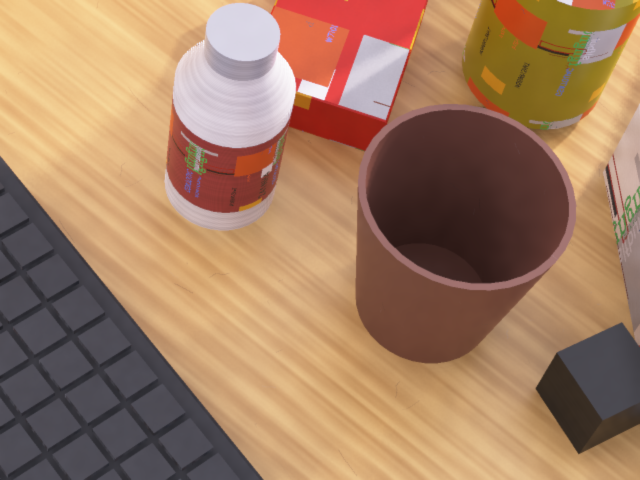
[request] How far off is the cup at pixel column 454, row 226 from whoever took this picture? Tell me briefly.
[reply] Somewhere near 67.7cm.
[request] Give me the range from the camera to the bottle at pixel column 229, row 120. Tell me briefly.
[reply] That's 61.4cm.
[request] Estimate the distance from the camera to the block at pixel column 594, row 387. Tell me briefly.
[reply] It's roughly 62.6cm from the lens.
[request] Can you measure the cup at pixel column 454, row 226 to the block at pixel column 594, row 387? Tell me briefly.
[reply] That's roughly 10.1cm.
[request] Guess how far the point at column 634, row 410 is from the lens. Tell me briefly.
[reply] The camera is 63.2cm from the point at column 634, row 410.
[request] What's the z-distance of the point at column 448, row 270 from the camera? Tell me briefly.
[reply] Its depth is about 68.3cm.
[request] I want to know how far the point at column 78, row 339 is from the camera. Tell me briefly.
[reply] 62.5cm from the camera.
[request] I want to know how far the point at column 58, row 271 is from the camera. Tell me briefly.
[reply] The depth is 63.9cm.
